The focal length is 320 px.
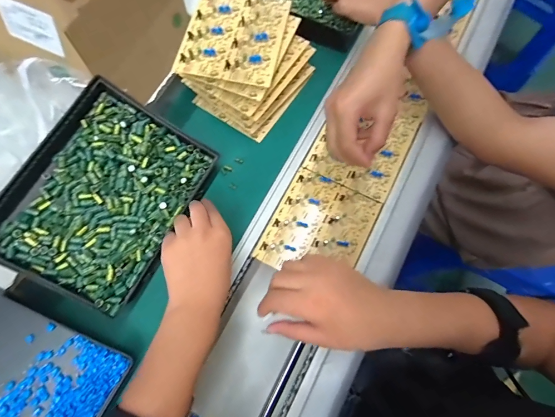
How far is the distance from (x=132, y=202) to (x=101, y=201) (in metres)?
0.035

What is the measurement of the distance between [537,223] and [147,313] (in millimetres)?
578

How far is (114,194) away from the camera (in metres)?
0.372

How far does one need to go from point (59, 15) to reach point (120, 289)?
1.183 feet

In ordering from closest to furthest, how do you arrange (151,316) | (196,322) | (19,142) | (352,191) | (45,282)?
1. (196,322)
2. (45,282)
3. (151,316)
4. (352,191)
5. (19,142)

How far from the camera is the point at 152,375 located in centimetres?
25.4

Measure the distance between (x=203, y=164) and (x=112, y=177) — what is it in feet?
0.354

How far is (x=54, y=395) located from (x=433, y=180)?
1.657 ft

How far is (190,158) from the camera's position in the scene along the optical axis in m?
0.400

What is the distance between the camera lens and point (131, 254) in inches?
14.10

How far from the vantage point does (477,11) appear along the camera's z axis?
51.8 centimetres

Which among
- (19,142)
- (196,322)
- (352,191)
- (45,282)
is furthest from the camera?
(19,142)

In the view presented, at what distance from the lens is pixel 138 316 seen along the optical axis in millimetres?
363

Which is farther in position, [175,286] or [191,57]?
[191,57]

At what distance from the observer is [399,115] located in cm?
46.0

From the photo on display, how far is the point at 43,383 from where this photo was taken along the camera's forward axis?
0.328 meters

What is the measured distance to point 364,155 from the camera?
1.109ft

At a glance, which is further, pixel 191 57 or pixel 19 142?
pixel 19 142

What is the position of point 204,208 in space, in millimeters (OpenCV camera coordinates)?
(-84, 0, 357)

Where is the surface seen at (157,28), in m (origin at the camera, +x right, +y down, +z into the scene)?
(-0.206, -0.308, 0.534)

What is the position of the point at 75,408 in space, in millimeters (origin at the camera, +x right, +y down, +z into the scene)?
(-211, 210, 325)

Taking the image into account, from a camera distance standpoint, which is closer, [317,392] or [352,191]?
[317,392]

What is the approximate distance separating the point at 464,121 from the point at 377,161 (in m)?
0.111
